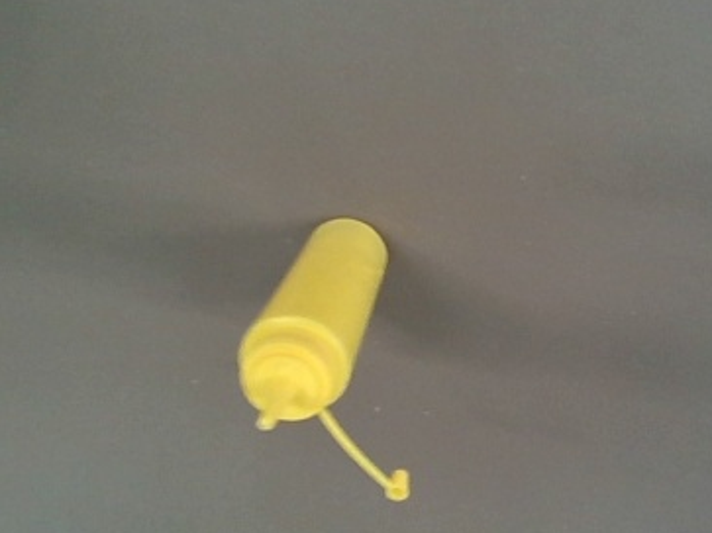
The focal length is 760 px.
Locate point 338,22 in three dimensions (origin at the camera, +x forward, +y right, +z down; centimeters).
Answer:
(40.2, -0.8, -12.5)

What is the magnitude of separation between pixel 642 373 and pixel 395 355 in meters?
0.152

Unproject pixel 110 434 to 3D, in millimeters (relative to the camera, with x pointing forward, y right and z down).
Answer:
(534, -171, 118)

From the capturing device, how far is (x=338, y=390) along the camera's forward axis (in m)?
0.323

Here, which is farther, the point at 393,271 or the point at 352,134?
the point at 393,271

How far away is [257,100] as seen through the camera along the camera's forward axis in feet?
1.395

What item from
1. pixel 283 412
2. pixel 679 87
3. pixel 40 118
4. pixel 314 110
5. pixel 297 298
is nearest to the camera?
pixel 283 412

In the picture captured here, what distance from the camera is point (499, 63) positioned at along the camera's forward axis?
1.301ft

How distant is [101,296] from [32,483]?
0.580 feet

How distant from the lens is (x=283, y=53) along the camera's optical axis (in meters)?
0.413

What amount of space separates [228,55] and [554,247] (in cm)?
20.7

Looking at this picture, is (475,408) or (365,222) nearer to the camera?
(365,222)

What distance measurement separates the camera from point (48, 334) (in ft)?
1.669

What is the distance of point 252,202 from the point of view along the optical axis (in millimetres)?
449

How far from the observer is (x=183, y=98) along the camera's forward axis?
432 millimetres

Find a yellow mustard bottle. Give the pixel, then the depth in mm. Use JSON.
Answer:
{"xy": [312, 316], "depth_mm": 328}

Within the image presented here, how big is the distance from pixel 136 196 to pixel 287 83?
11.6cm

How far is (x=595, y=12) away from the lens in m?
0.379
